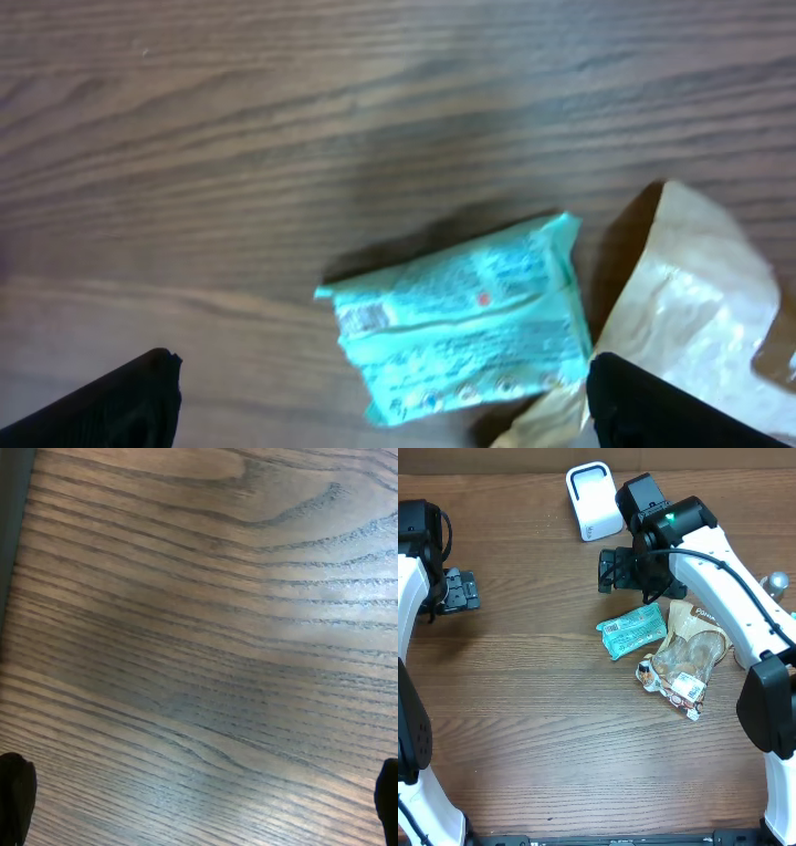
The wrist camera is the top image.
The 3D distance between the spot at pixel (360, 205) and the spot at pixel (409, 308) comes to 6 cm.
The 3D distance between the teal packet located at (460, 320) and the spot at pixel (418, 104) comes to 10 cm.
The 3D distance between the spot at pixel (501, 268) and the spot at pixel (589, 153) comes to 6 cm.
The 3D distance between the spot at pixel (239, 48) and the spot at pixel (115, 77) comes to 7 cm.
